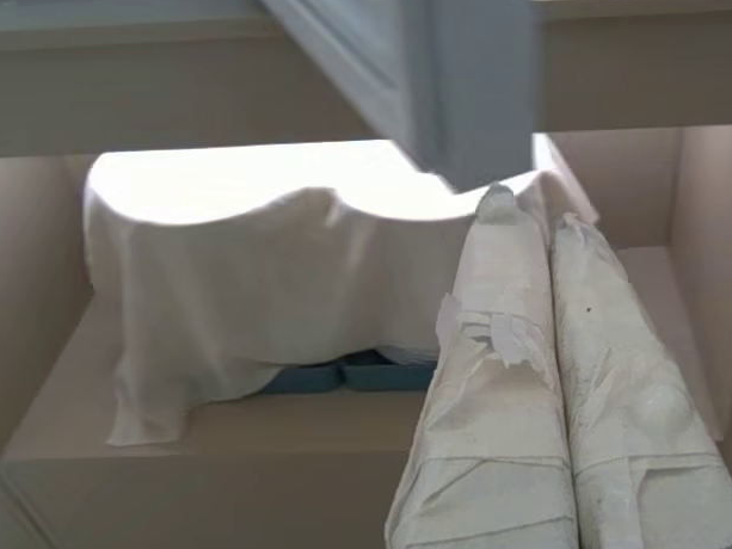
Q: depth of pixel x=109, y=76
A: 59.8 centimeters.
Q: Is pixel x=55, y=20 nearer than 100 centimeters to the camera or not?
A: Yes.
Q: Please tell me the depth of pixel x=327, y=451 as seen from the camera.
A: 88.6 centimeters.
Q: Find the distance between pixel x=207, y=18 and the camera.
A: 55.9 centimeters.
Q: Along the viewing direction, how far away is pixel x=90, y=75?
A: 59.8 centimeters.
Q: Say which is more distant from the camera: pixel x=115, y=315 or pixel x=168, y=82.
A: Pixel x=115, y=315.
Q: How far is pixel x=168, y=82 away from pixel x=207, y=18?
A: 6.1 centimeters.
